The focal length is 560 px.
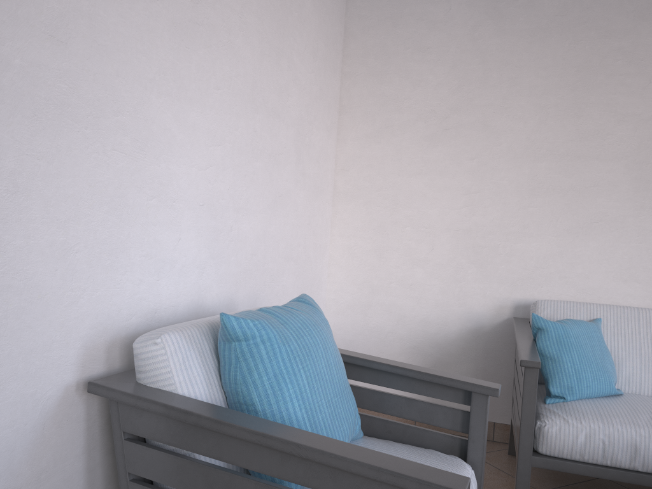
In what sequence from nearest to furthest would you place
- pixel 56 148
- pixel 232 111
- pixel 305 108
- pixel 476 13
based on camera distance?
pixel 56 148, pixel 232 111, pixel 305 108, pixel 476 13

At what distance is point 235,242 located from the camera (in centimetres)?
198

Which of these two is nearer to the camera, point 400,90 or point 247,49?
point 247,49

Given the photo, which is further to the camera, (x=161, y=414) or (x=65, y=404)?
(x=65, y=404)

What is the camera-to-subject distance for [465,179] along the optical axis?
9.57ft

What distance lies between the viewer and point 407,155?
300cm

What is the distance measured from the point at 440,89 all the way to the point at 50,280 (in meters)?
2.31

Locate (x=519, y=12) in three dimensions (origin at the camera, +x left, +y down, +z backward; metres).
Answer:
(-0.97, -1.17, -2.84)

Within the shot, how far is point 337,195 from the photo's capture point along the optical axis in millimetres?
3113

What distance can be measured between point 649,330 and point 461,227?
0.96m

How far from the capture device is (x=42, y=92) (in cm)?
110

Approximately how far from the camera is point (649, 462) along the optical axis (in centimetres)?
195

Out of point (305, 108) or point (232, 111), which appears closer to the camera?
point (232, 111)

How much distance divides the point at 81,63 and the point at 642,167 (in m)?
2.51

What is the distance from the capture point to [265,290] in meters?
2.27

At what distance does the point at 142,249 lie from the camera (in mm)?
1457

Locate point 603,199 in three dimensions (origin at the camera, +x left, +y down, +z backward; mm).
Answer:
(-1347, -217, -2736)

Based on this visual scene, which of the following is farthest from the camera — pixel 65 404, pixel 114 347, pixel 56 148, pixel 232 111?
pixel 232 111

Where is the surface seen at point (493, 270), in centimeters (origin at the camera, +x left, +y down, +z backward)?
(-86, 13, -288)

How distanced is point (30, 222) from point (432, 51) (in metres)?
2.39

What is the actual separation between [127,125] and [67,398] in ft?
2.10

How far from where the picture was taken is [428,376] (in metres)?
1.68

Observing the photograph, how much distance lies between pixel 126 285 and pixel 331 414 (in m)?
0.60
